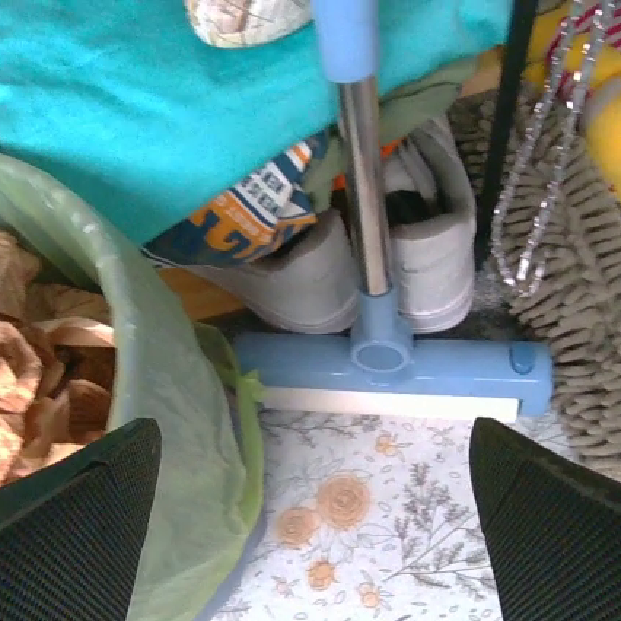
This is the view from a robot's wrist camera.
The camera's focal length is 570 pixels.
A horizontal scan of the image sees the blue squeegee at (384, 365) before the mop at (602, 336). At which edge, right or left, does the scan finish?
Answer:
right
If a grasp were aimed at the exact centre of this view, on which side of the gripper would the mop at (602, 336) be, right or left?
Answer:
right
